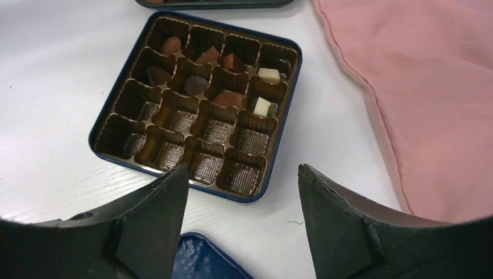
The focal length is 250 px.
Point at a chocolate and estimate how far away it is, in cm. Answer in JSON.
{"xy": [196, 83], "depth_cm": 30.0}
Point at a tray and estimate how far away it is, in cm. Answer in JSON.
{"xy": [202, 261], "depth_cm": 26.3}
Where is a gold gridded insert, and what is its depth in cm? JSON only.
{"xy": [154, 128], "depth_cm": 26.3}
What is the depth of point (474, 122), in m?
0.278
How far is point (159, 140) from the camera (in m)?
0.283
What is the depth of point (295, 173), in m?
0.292
